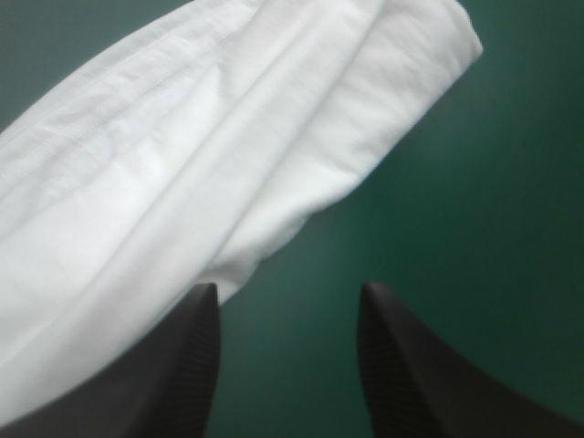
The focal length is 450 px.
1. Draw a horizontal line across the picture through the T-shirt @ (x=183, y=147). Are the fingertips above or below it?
The fingertips appear below the T-shirt @ (x=183, y=147) in the picture.
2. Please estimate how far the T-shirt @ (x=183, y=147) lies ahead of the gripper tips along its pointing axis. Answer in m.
Looks like 0.142m.
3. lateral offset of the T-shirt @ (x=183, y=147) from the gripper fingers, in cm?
I'd say 5.8cm left.
